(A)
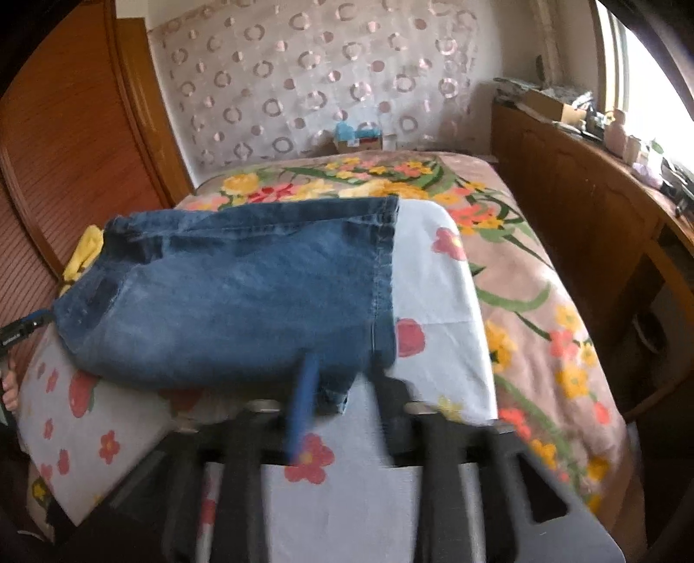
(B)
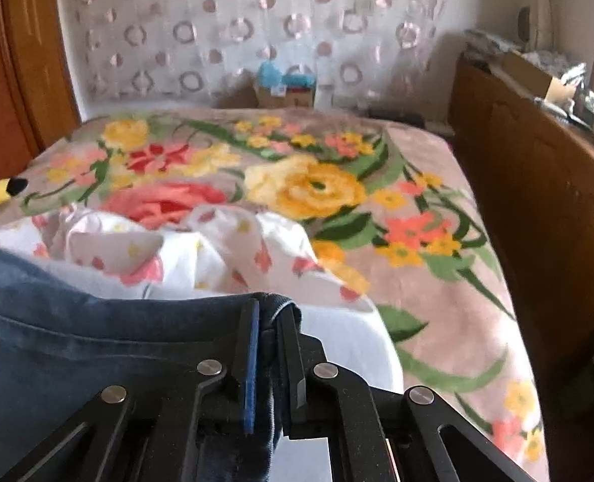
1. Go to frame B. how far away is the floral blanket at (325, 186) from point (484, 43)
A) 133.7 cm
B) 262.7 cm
A
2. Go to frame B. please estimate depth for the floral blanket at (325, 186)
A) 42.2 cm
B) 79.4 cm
B
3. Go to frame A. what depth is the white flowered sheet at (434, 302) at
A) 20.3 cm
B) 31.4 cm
A
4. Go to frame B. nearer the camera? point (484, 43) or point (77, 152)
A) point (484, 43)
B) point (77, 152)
B
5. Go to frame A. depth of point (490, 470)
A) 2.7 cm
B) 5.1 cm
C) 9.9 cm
B
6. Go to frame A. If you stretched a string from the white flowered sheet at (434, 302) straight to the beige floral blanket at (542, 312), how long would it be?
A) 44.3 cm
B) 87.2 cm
A
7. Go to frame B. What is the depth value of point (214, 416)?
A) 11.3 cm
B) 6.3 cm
B
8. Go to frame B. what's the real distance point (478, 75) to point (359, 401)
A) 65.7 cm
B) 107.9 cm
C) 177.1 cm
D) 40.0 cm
C
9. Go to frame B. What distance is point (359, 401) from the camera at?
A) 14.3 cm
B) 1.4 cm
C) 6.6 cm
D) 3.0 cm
C
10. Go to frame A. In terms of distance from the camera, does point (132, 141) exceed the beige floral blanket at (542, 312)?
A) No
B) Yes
B
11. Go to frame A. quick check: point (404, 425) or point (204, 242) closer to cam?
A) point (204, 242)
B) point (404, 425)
B
